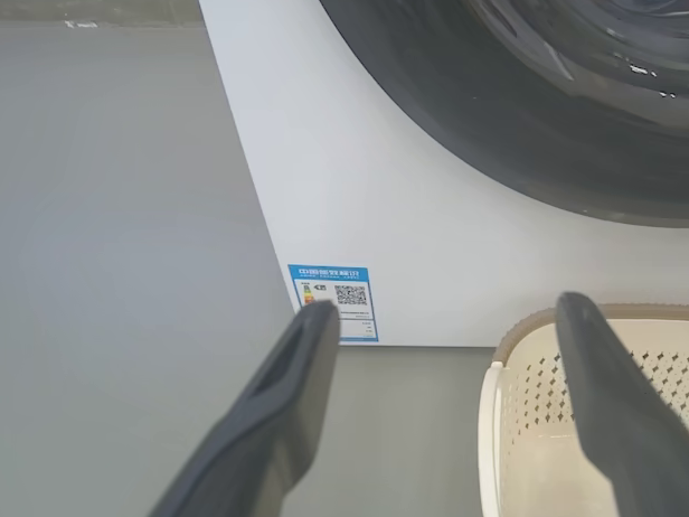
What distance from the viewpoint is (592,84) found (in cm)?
27.9

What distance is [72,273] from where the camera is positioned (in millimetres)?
677

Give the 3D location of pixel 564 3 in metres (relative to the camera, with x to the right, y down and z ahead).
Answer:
(0.118, -0.140, 0.275)

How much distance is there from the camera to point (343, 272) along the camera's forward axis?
468 mm

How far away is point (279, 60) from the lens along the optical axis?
1.080ft

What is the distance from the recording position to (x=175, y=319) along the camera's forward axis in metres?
0.622

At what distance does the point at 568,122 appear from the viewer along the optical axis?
0.288 meters

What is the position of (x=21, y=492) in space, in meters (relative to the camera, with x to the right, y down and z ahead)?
(-0.262, 0.192, 0.521)

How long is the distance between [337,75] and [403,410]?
0.316m

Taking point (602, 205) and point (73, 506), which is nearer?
point (602, 205)

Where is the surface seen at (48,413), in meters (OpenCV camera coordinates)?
(-0.264, 0.140, 0.569)

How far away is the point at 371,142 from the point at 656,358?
0.914 ft

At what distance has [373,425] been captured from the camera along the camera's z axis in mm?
509

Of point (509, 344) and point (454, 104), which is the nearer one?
point (454, 104)

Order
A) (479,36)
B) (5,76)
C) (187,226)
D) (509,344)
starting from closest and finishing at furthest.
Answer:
(479,36), (509,344), (187,226), (5,76)

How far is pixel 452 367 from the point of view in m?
0.534

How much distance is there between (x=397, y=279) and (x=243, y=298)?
22.4cm

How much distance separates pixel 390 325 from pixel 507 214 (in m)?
0.176

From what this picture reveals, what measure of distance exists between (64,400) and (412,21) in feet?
1.607

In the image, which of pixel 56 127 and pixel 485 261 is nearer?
pixel 485 261

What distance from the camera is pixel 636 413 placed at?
66mm

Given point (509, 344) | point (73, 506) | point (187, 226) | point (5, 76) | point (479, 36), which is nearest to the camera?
point (479, 36)

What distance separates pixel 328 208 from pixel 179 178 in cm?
39.3
